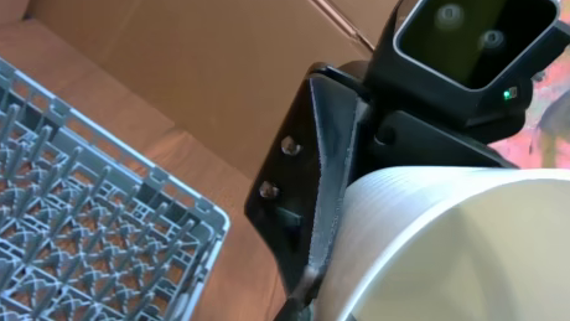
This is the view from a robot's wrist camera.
what depth is the surface at (10,193) at about 61.2 cm
What's the depth to the surface at (87,41)? about 93.2 cm
Which is farther from the spot the photo was taken from, the surface at (141,257) or the surface at (13,249)? the surface at (141,257)
Estimate depth: the surface at (177,286). about 67.7 cm
Given the surface at (309,146) and the surface at (99,295), return the one closer to the camera. the surface at (309,146)
